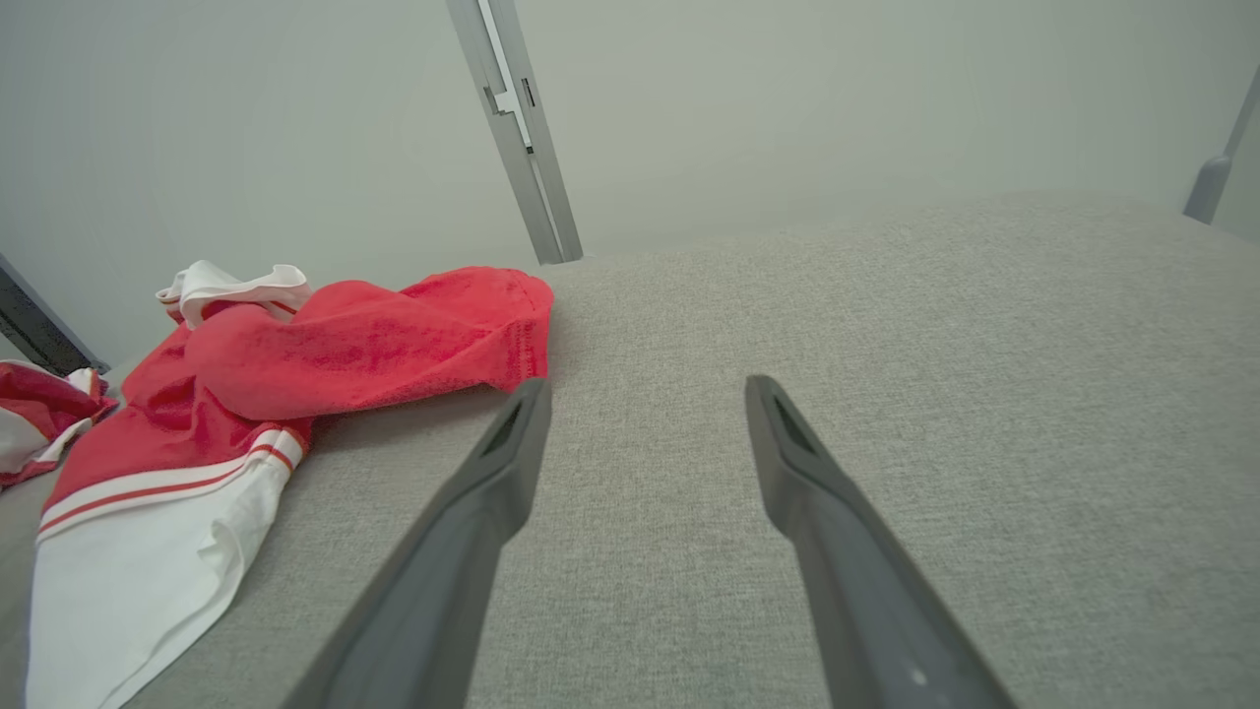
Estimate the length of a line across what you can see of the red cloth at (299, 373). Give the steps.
True span ≈ 27.6 cm
Edge pixels: (96, 426), (549, 309)
Span in pixels = √((549 − 96)² + (426 − 309)²) = 468 px
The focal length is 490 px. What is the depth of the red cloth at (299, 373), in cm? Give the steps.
Distance from the camera = focal length × true span ÷ span in pixels = 490 × 27.6 ÷ 468 = 28.9 cm
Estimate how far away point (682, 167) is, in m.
0.688
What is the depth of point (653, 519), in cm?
20.1
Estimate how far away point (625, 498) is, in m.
0.211
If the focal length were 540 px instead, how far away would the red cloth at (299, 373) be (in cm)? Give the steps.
Distance from the camera = focal length × true span ÷ span in pixels = 540 × 27.6 ÷ 468 = 31.8 cm
